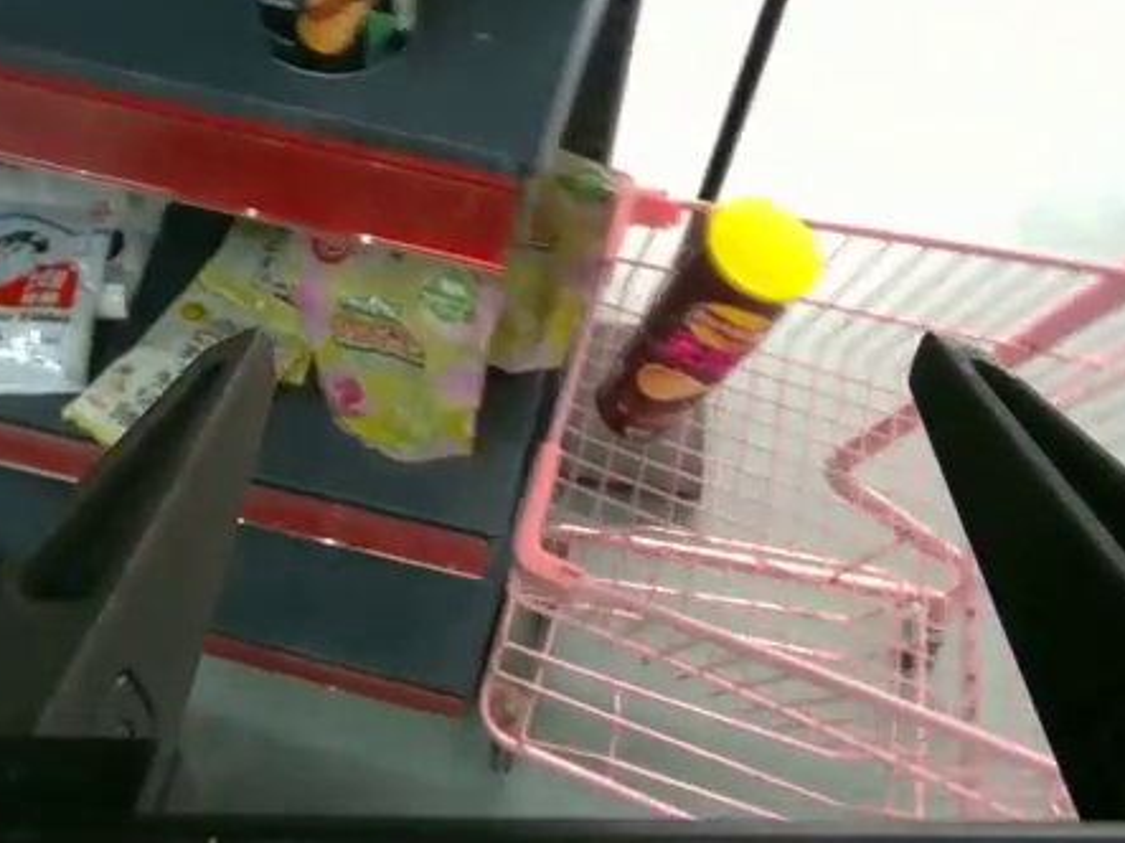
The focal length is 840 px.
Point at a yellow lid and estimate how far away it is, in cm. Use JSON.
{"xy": [763, 247], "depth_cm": 46.2}
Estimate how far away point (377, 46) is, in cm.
32.3
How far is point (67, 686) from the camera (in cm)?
6.6
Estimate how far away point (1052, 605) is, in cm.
8.8
